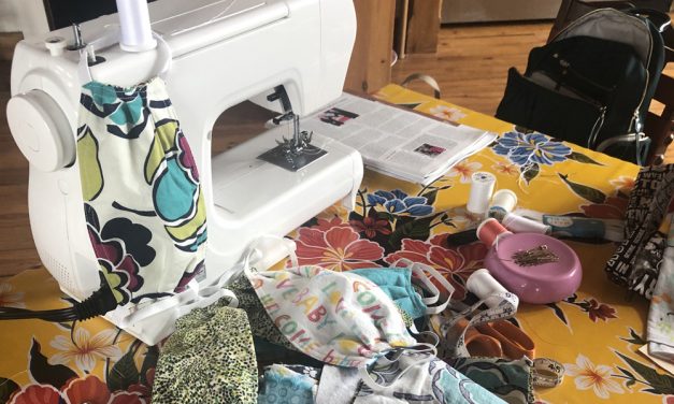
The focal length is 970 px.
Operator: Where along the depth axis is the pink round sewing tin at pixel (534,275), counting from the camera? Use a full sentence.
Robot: The pink round sewing tin at pixel (534,275) lies at roughly 37.3 inches from the camera.
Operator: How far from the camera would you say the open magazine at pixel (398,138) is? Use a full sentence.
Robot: The z-distance from the camera to the open magazine at pixel (398,138) is 47.5 inches.
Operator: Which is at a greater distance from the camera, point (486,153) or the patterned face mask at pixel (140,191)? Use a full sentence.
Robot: Seen from the camera, of point (486,153) and the patterned face mask at pixel (140,191) the further one is point (486,153).
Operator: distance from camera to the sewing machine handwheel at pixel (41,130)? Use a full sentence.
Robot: The depth at the sewing machine handwheel at pixel (41,130) is 33.1 inches.
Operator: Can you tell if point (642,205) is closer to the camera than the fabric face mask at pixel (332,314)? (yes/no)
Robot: no
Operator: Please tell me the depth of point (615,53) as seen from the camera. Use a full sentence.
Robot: The photo places point (615,53) at a depth of 54.8 inches.
